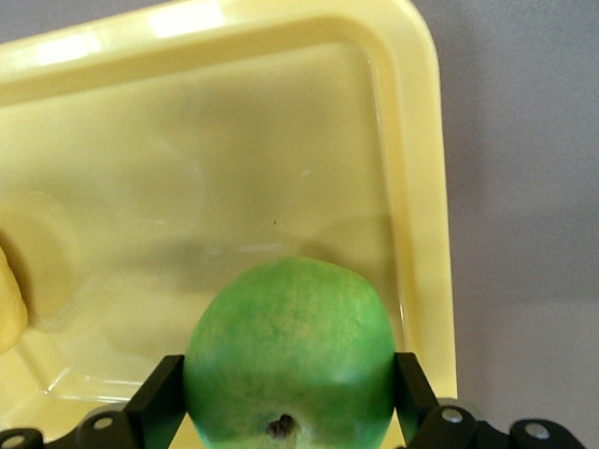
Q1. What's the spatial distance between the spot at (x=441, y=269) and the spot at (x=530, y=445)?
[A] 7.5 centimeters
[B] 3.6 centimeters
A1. A

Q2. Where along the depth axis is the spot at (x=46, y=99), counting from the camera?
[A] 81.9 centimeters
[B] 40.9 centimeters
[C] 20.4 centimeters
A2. C

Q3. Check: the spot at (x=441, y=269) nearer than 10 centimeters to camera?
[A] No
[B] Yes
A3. A

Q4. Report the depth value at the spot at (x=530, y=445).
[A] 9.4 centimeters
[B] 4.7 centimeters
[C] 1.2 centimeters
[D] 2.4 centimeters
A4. A

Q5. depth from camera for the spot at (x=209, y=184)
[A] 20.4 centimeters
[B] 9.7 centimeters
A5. A

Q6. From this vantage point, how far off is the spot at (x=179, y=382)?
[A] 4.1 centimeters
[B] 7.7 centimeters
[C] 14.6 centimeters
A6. C

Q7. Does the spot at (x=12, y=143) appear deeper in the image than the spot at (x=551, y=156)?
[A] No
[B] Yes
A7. B

